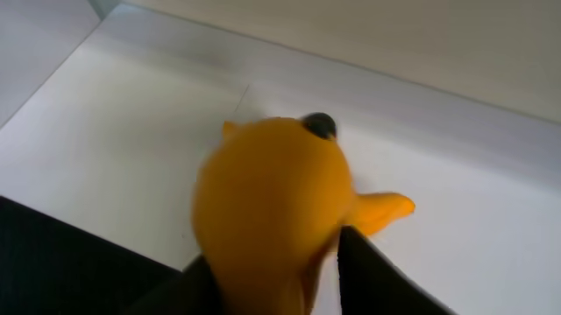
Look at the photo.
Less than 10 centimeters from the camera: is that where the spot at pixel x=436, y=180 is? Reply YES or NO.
NO
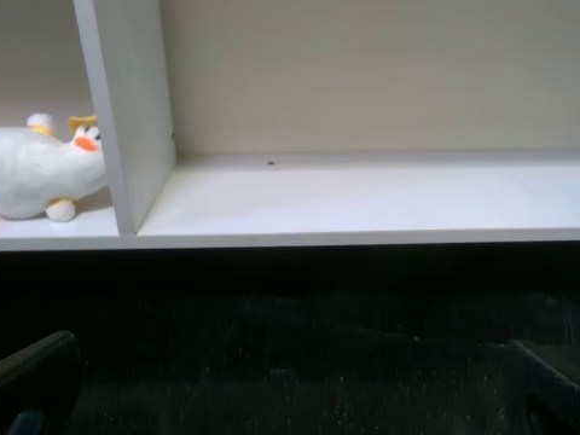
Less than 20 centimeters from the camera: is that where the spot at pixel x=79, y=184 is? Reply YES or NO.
NO
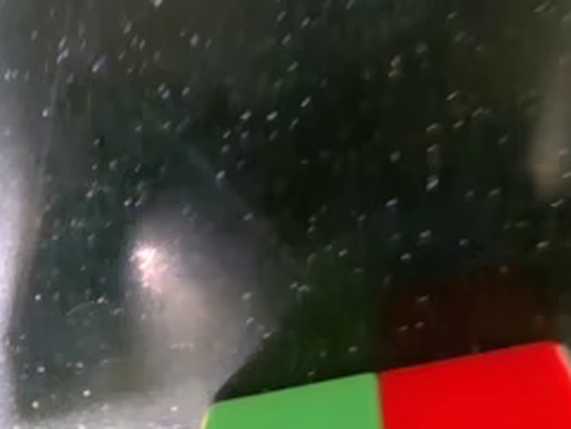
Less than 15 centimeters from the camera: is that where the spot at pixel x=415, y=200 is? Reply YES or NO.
YES
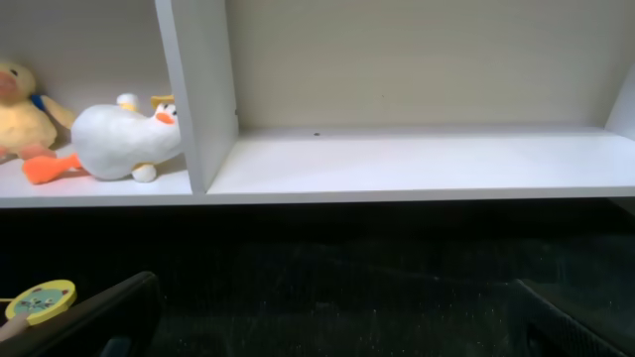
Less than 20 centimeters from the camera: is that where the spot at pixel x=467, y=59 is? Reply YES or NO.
NO
